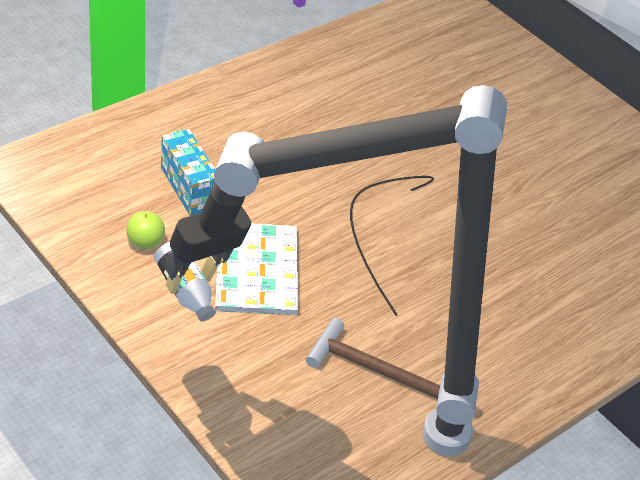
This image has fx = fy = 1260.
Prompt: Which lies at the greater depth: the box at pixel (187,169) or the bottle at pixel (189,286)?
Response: the box

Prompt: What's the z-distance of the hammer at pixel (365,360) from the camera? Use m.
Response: about 2.29 m

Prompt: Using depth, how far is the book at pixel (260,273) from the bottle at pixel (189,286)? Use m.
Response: about 0.40 m

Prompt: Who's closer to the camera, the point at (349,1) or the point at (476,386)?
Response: the point at (476,386)

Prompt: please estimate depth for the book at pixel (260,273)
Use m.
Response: about 2.43 m

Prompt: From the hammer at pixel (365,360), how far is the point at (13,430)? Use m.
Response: about 1.33 m

